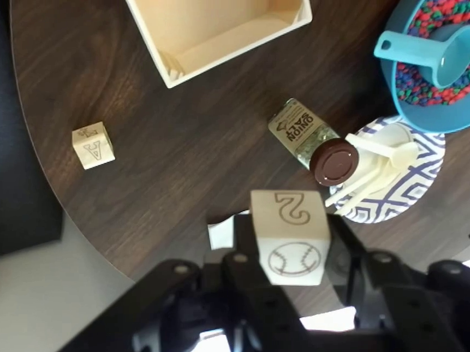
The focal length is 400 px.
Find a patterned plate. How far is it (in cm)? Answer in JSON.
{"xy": [412, 180], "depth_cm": 49.6}
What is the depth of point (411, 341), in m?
0.08
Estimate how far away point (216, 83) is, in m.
0.40
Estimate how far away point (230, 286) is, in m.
0.11
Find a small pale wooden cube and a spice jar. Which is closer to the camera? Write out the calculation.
Small pale wooden cube: at (292, 237), depth ≈ 14.9 cm
Spice jar: at (314, 142), depth ≈ 37.2 cm
Comparison: 14.9 < 37.2
Answer: small pale wooden cube
